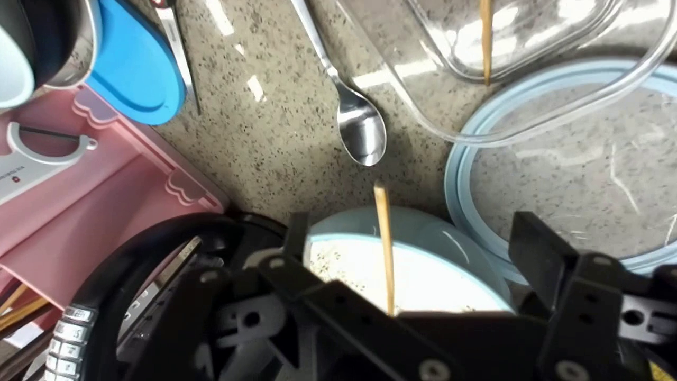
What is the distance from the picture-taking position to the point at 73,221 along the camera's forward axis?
342 mm

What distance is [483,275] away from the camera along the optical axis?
246 mm

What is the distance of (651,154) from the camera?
0.250m

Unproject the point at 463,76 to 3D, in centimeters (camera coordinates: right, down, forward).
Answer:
(8.3, -7.7, 26.2)

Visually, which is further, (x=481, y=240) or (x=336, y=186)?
(x=336, y=186)

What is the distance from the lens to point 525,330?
0.092 meters

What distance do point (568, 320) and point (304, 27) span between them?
0.842 feet

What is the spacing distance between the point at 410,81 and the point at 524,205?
0.436ft

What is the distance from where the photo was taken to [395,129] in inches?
12.01

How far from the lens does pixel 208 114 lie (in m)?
0.364

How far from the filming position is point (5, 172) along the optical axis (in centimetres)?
31.2

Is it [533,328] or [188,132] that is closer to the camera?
[533,328]

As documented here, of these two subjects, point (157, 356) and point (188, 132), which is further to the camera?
point (188, 132)

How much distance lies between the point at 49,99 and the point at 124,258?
19.1 centimetres

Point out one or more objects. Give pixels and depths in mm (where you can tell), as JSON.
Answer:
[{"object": "chopstick", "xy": [385, 244]}, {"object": "counter", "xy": [259, 154], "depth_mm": 372}, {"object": "blue bowl", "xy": [433, 233], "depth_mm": 272}, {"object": "flat disc", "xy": [571, 201], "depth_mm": 289}, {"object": "spoon", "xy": [362, 129], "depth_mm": 292}]

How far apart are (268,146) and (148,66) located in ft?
0.411

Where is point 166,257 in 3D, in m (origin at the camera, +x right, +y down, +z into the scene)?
(-0.147, 0.056, 0.327)

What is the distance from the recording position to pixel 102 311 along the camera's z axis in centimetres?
26.4
